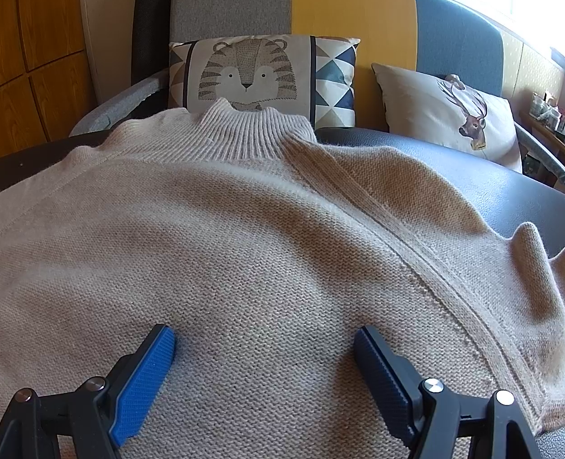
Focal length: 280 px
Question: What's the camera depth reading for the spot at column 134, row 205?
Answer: Around 17.1 centimeters

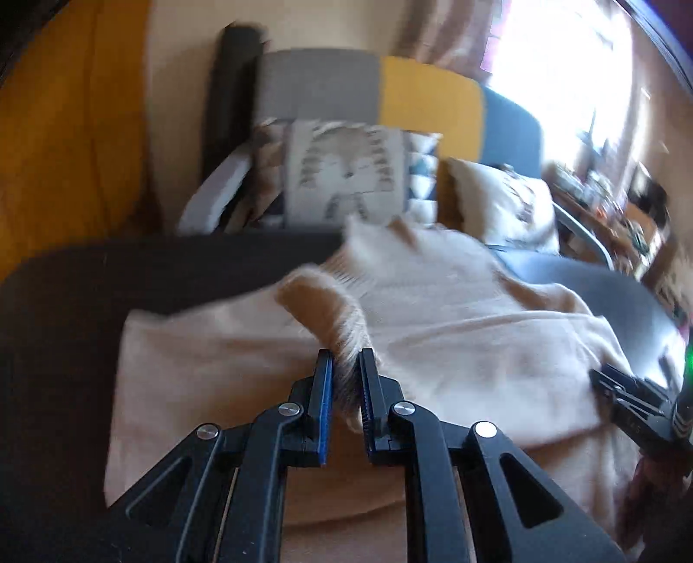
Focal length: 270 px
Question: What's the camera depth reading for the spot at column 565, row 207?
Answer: Around 102.4 centimeters

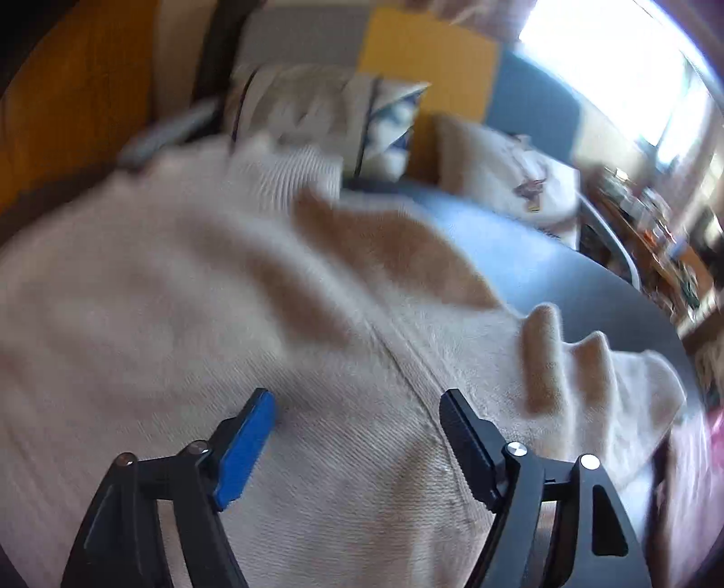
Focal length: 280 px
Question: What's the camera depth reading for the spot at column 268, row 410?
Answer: Around 10.1 centimeters

